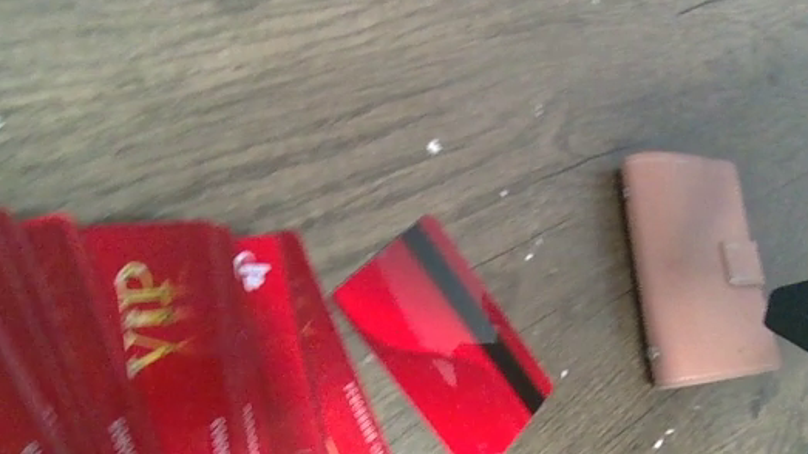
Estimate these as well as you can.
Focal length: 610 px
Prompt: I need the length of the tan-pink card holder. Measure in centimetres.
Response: 10.4 cm.

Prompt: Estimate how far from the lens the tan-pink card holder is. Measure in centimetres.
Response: 27.3 cm.

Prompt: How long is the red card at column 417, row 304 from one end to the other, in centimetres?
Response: 8.4 cm.

